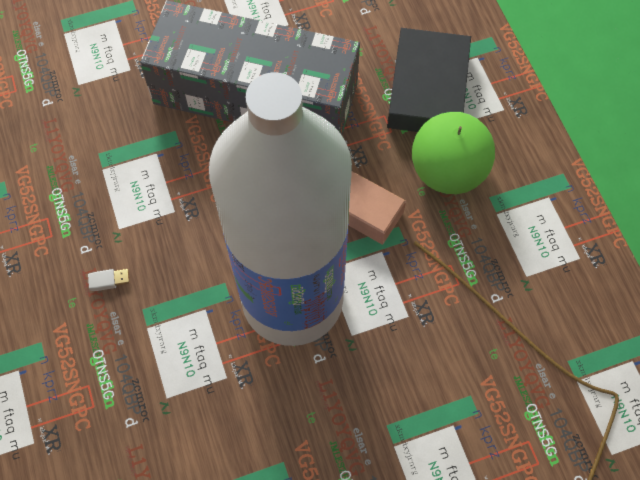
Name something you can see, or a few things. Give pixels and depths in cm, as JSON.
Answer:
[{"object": "USB stick", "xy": [107, 279], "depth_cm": 74.4}]

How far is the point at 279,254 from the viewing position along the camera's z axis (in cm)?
54.8

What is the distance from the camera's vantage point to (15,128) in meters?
0.815

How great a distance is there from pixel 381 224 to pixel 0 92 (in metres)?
0.391

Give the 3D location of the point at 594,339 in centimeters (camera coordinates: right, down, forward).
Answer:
(23.1, 8.4, 73.0)

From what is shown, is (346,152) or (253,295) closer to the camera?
(346,152)

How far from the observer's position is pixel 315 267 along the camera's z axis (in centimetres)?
58.3

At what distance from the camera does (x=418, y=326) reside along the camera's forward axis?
73.5cm

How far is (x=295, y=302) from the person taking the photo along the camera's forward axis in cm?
63.1

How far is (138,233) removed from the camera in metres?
0.771

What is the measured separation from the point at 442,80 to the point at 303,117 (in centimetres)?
35.5

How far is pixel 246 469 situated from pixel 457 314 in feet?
0.715

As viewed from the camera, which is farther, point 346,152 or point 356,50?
point 356,50

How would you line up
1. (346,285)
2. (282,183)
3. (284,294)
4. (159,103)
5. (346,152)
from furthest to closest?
(159,103) > (346,285) > (284,294) > (346,152) > (282,183)

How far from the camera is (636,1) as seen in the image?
1.839 m

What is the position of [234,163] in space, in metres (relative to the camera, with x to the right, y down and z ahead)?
(-0.049, -0.044, 0.502)

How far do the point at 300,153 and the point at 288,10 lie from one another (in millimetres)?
424

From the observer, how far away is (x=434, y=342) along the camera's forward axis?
0.730m
